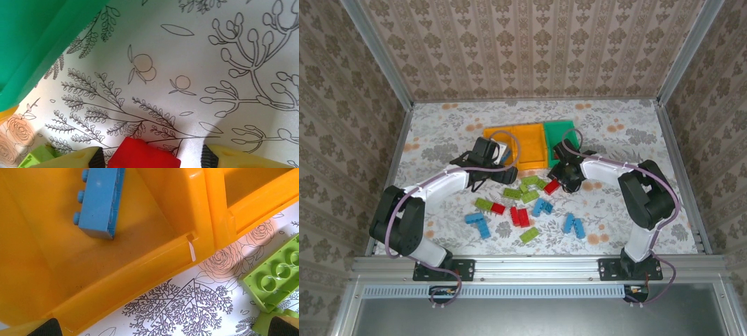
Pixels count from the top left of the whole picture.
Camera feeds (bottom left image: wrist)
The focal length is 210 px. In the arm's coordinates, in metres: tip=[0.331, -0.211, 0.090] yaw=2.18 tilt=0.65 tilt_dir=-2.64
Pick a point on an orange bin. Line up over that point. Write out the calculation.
Orange bin: pixel (147, 277)
Where the gripper would land: (155, 312)
Error right in the image ≈ -0.007 m
Error up in the image ≈ 0.025 m
Image right, in the arm's axes = (cos(yaw), sin(yaw)) = (cos(2.18), sin(2.18)) = (-0.572, 0.820)
Image up, in the arm's axes = (-sin(yaw), cos(yaw)) = (-0.820, -0.572)
Move = error right × image right + error up × image up = -0.007 × (-0.572, 0.820) + 0.025 × (-0.820, -0.572) = (-0.016, -0.020) m
Goal = tip + move = (0.331, -0.211) + (-0.016, -0.020) = (0.315, -0.231) m
Distance to move = √((-0.016)² + (-0.020)²) = 0.026 m
Lined up already (within 0.02 m)? 0.026 ≥ 0.02, so no
